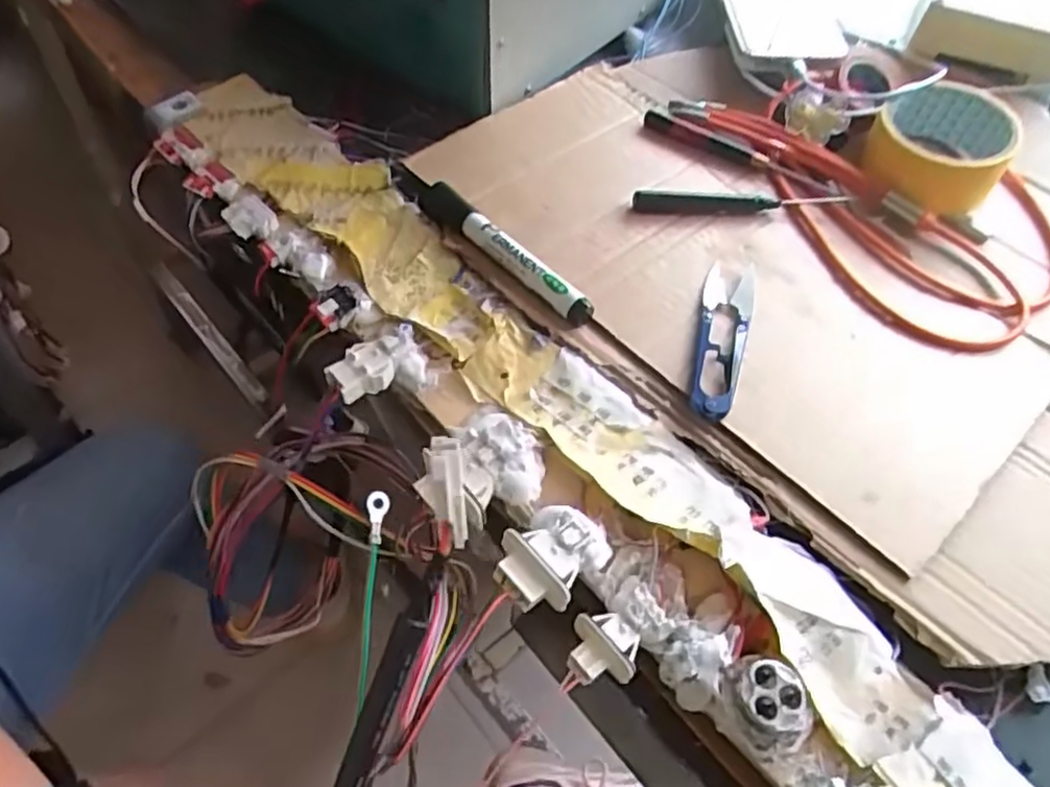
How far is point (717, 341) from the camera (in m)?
0.392
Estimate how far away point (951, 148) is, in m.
0.470
